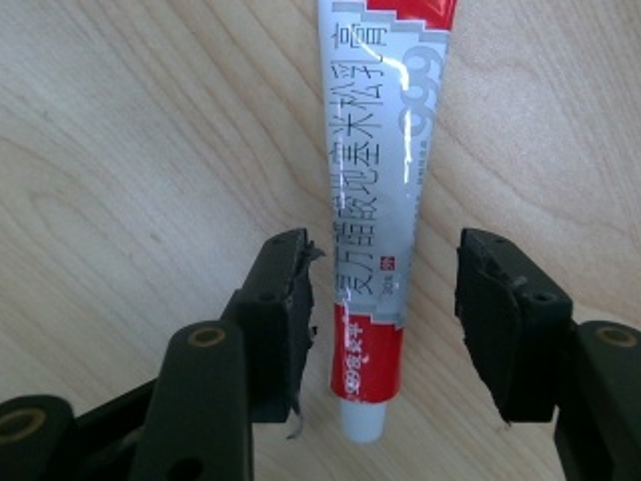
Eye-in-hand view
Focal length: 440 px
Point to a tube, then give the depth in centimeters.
(381, 191), 8.8 cm

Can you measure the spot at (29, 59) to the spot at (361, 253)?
9.7 cm

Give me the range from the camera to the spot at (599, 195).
11.5 cm

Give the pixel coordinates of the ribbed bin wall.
ribbed bin wall not found

